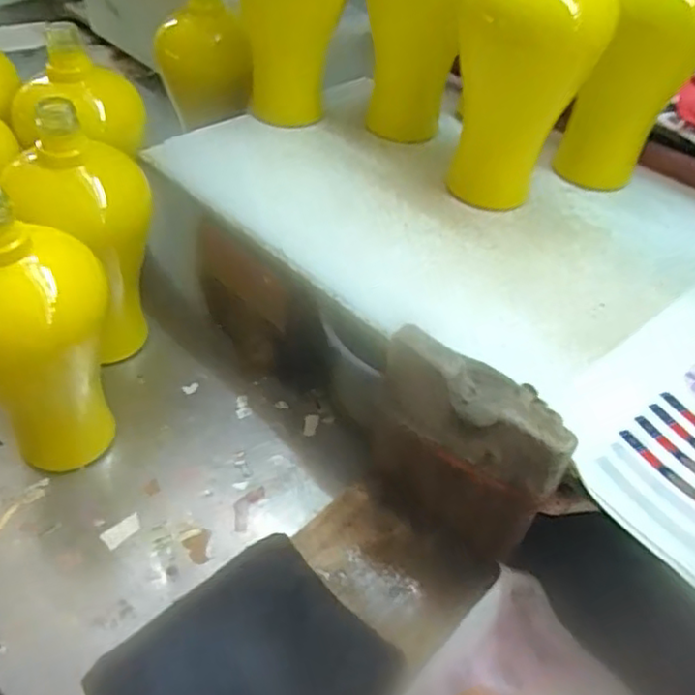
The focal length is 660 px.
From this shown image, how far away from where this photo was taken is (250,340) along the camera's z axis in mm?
568

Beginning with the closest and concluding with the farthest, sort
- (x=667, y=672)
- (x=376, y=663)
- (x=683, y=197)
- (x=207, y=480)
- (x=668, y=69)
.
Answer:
(x=376, y=663), (x=667, y=672), (x=207, y=480), (x=668, y=69), (x=683, y=197)

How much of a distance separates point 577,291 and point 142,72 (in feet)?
2.291

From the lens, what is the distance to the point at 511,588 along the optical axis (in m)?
0.403

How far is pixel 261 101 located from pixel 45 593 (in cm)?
53.2

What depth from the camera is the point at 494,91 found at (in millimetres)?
498

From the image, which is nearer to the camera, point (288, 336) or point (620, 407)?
point (620, 407)

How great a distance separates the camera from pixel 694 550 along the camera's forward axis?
34.1 cm

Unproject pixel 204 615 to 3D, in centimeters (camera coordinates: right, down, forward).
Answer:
(-8.0, 15.0, 35.9)

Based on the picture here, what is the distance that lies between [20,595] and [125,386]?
190 millimetres

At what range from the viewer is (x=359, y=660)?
13.62 inches

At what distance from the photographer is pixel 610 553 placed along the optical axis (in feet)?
1.380

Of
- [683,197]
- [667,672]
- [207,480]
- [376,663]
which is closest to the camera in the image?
[376,663]

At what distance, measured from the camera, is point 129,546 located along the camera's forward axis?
44.3 centimetres

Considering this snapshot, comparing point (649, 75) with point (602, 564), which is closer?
point (602, 564)

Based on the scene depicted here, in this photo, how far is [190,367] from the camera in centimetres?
57.4

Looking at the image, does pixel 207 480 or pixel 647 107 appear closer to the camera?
pixel 207 480

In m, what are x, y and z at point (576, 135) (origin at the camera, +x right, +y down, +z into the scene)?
(0.197, -0.183, 0.590)

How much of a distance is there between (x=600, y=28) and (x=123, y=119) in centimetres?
38.2

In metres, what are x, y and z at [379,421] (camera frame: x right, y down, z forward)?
(0.023, 0.056, 0.489)

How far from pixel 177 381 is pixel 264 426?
0.089 m

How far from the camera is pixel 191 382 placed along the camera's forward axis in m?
0.556

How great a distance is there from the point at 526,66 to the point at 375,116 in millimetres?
182
